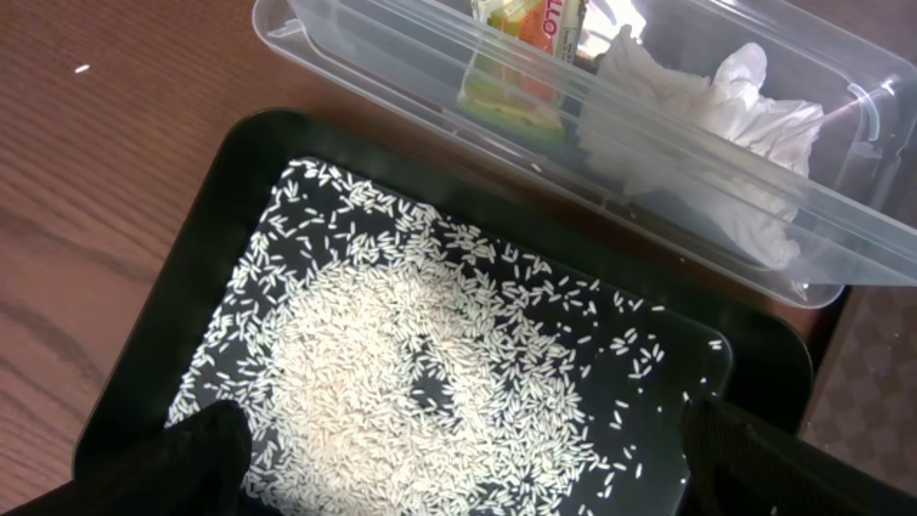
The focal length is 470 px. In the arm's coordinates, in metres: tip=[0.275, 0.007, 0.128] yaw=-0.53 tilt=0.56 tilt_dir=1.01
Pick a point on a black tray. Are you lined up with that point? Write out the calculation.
Black tray: pixel (278, 136)
Spot straight below the gripper: (452, 355)
Error right in the image ≈ -0.084 m
Error up in the image ≈ 0.102 m
Image right, in the arm's axes = (cos(yaw), sin(yaw)) = (cos(-0.53), sin(-0.53)) = (0.863, -0.506)
Image up, in the arm's axes = (-sin(yaw), cos(yaw)) = (0.506, 0.863)
Move = error right × image right + error up × image up = -0.084 × (0.863, -0.506) + 0.102 × (0.506, 0.863) = (-0.021, 0.131) m
New position = tip + move = (0.275, 0.007) + (-0.021, 0.131) = (0.254, 0.138) m
Distance to move = √((-0.021)² + 0.131²) = 0.133 m
Lined up (within 0.02 m)? 0.133 ≥ 0.02, so no
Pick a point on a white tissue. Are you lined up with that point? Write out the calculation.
White tissue: pixel (771, 126)
Spot straight below the gripper: (452, 355)
Error right in the image ≈ 0.141 m
Error up in the image ≈ 0.104 m
Image right, in the arm's axes = (cos(yaw), sin(yaw)) = (cos(-0.53), sin(-0.53)) = (0.863, -0.506)
Image up, in the arm's axes = (-sin(yaw), cos(yaw)) = (0.506, 0.863)
Move = error right × image right + error up × image up = 0.141 × (0.863, -0.506) + 0.104 × (0.506, 0.863) = (0.174, 0.018) m
New position = tip + move = (0.275, 0.007) + (0.174, 0.018) = (0.449, 0.025) m
Distance to move = √(0.174² + 0.018²) = 0.175 m
Lined up (within 0.02 m)? 0.175 ≥ 0.02, so no
